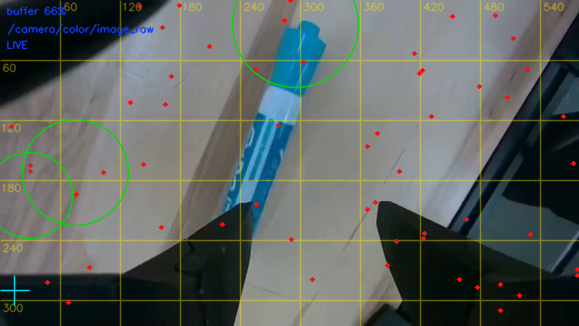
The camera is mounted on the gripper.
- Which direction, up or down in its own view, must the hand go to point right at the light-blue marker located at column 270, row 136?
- Shift up.
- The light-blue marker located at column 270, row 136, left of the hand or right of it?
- Left, no doubt.
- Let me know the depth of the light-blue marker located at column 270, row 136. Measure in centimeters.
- Somewhere near 12.7 cm.
